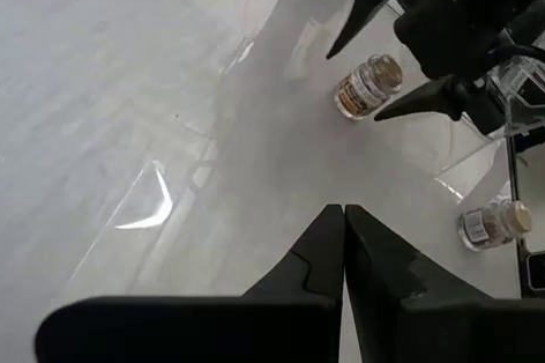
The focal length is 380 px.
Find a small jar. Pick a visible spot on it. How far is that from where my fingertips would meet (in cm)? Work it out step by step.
Where the fingertips would meet: at (346, 223), depth ≈ 11.0 cm
Small jar: at (498, 223), depth ≈ 35.2 cm
Ahead = object depth − fingertip depth = 35.2 − 11.0 = 24.2 cm
Right of the fingertips ≈ 16.6 cm
Down from the fingertips ≈ 4.3 cm
Total distance = √(ahead² + right² + down²) = √(24.2² + 16.6² + 4.3²) = 29.7 cm
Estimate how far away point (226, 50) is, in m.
0.295
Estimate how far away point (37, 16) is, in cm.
21.8
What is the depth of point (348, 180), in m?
0.318
